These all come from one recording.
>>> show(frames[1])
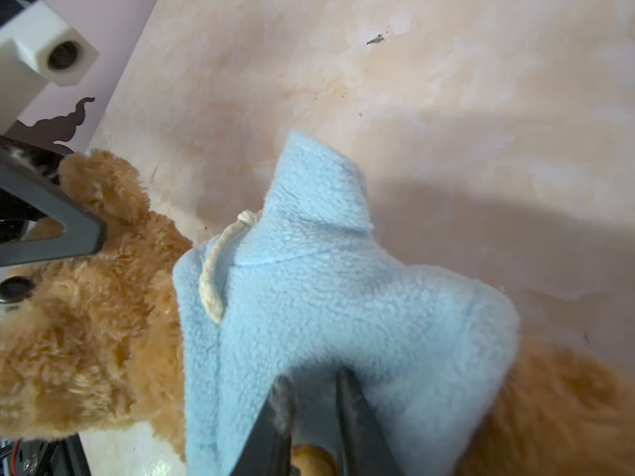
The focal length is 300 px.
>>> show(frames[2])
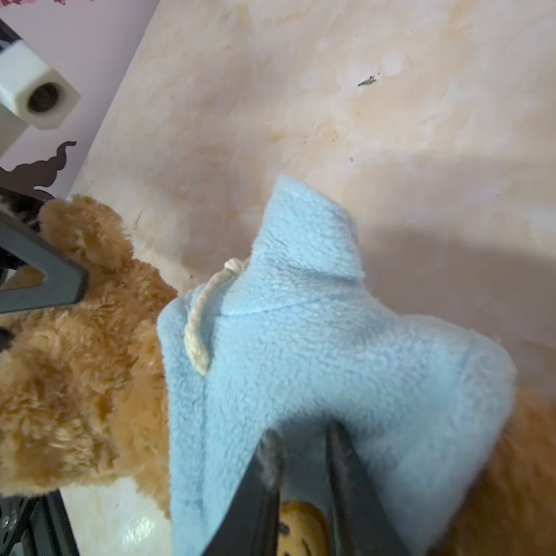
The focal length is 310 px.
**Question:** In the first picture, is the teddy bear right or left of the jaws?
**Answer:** left

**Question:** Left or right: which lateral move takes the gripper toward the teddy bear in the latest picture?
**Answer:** left

